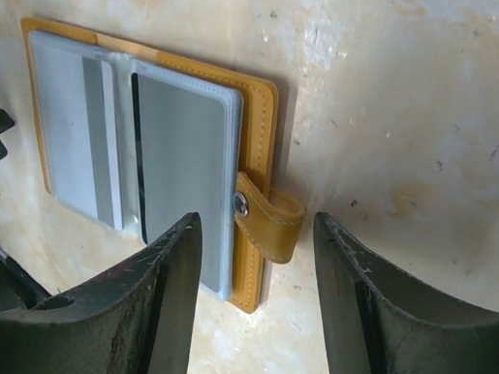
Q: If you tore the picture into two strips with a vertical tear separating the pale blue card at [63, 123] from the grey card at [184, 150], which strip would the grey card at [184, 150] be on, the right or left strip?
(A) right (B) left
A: (A)
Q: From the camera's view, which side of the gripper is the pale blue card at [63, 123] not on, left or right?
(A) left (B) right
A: (B)
